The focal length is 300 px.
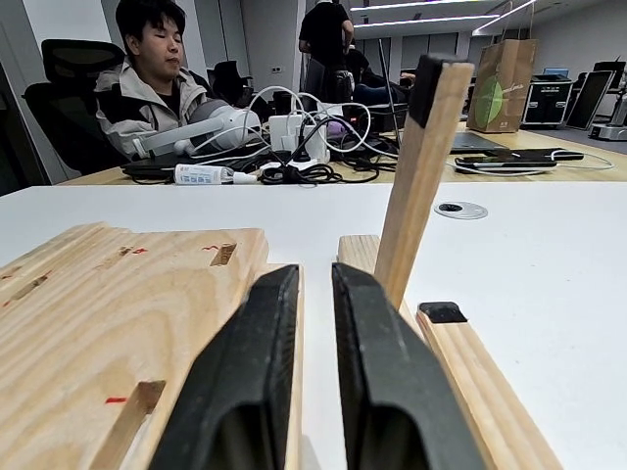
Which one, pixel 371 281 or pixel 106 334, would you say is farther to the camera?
pixel 106 334

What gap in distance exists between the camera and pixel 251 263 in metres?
0.221

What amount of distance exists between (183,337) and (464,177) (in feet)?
1.738

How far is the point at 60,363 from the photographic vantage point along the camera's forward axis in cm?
14.2

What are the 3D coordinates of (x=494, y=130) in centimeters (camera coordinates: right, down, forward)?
(61.4, -41.4, 100.8)

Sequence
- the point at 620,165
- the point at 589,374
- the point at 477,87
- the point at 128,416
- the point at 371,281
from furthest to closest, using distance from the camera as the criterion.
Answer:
the point at 477,87 → the point at 620,165 → the point at 589,374 → the point at 128,416 → the point at 371,281

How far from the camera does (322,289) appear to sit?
22.9 cm

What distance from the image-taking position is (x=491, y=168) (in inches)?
20.94

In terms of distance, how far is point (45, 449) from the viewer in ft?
0.345

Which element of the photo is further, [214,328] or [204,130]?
[204,130]

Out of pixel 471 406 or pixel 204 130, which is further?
pixel 204 130

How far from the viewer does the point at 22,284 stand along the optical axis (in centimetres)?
21.4

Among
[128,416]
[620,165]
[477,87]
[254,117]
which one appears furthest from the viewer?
[477,87]

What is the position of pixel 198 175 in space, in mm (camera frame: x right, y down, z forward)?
(-198, -134, 515)

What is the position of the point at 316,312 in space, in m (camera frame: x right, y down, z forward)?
(0.003, 0.042, 0.206)

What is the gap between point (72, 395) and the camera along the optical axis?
12.6 cm

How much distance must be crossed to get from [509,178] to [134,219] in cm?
58.0

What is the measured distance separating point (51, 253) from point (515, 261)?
1.312 ft

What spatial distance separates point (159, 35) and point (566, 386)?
129.3 cm

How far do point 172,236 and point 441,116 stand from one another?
245 millimetres

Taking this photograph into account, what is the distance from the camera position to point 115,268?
0.222m

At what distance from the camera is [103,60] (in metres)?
1.184

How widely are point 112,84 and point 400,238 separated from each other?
3.948 ft
